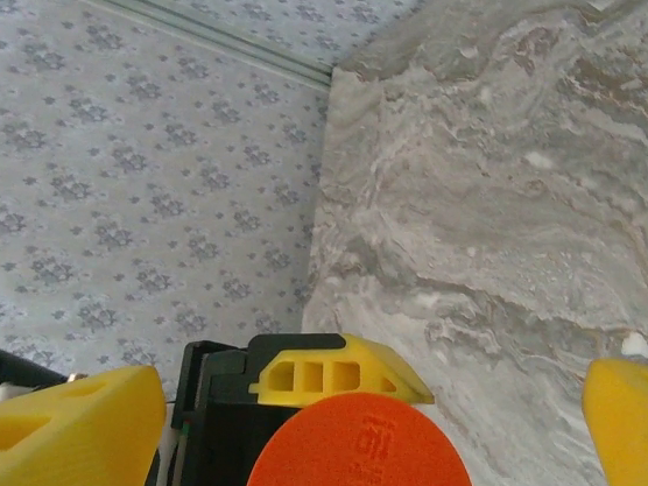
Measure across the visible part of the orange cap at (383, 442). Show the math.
Real size: about 3.9 cm
Opposite edges: (268, 442), (449, 442)
Apparent size = 449 - 268 = 181 px
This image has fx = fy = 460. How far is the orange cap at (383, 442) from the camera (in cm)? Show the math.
Depth = focal length * real size / apparent size = 460 * 3.9 / 181 = 9.9 cm
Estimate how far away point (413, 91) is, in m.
0.61
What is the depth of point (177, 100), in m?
0.73
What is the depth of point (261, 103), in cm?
81.1
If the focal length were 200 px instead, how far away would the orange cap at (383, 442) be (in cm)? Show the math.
Depth = focal length * real size / apparent size = 200 * 3.9 / 181 = 4.3 cm
